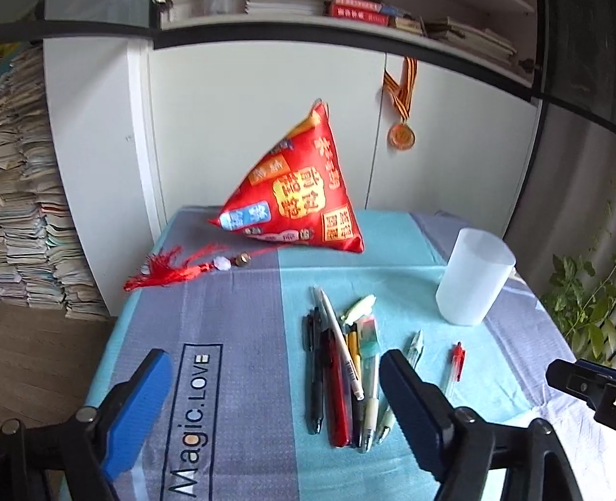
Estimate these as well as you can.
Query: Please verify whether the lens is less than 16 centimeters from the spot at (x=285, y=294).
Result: No
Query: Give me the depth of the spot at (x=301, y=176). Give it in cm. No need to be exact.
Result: 35 centimeters
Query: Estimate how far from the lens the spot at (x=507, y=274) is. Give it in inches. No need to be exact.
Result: 11 inches
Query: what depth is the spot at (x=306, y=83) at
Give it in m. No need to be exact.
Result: 0.58 meters
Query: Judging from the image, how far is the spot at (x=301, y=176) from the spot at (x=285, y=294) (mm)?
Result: 141 millimeters
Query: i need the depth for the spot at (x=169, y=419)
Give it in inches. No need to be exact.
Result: 8 inches
